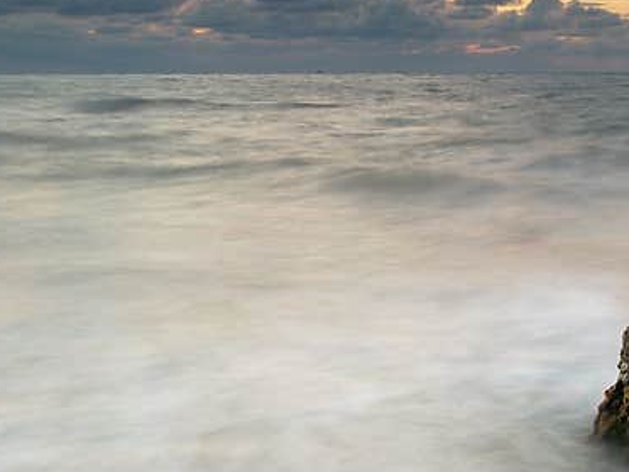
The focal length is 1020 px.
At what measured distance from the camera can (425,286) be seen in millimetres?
11326

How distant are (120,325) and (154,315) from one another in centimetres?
43

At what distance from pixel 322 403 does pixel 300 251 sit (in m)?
6.50

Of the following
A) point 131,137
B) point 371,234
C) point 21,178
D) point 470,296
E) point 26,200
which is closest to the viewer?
point 470,296

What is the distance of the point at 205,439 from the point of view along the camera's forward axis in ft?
22.3

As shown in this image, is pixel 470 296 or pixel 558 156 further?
pixel 558 156

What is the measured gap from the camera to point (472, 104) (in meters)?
61.3

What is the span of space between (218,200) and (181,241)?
15.3 feet

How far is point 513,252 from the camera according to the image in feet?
43.3

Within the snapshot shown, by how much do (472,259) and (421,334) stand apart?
151 inches

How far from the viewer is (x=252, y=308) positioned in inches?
412

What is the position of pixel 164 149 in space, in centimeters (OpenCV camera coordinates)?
(-422, -249, 3058)

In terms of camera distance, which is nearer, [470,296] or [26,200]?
[470,296]

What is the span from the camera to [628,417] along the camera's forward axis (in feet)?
18.6

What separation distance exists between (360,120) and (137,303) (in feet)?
112

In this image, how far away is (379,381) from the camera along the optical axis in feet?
25.8

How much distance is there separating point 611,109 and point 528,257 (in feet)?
130

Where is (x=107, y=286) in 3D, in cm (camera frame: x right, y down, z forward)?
(-224, 56, 1181)

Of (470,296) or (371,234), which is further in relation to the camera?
(371,234)

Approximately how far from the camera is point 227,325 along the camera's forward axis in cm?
980

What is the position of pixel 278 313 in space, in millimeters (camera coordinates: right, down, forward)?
(-338, 763, 10205)

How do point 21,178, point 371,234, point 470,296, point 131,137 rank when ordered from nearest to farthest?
point 470,296 → point 371,234 → point 21,178 → point 131,137

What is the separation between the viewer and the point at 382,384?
779cm
